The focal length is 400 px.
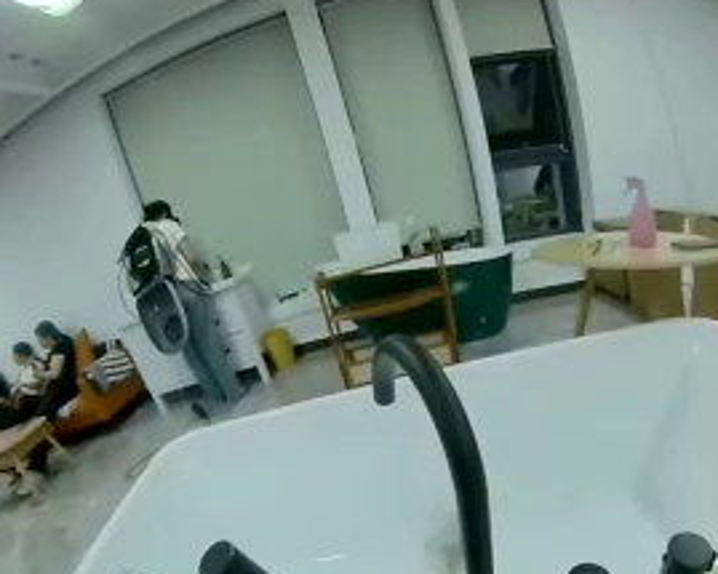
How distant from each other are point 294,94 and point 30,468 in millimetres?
3265

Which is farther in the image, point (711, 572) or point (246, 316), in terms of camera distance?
point (246, 316)

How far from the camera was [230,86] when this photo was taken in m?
3.016

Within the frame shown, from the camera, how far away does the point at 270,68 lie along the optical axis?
9.827 feet

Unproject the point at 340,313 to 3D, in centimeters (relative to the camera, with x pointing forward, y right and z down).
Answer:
(225.6, -10.3, 14.2)

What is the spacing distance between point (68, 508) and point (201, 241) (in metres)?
2.138

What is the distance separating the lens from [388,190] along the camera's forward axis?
10.339ft

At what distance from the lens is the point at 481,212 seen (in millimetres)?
3087

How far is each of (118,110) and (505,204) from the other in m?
3.057

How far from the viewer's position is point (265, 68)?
9.821 ft

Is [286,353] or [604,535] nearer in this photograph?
[604,535]

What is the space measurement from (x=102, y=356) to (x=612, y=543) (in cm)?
370.3

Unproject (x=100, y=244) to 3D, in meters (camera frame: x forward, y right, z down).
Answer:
(3.096, -2.054, -0.453)

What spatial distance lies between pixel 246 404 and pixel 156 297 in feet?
2.866

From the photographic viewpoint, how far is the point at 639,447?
0.840m

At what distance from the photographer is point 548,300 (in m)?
3.016

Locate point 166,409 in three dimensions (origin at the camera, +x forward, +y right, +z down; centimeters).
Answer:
(283.3, -148.2, 85.5)

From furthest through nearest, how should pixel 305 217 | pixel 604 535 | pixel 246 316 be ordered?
1. pixel 305 217
2. pixel 246 316
3. pixel 604 535

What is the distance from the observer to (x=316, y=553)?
0.890 m

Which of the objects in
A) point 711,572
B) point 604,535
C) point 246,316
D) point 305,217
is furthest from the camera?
point 305,217

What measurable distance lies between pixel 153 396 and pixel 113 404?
32.0 cm

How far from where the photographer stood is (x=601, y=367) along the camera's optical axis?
0.861m

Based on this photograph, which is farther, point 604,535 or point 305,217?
point 305,217
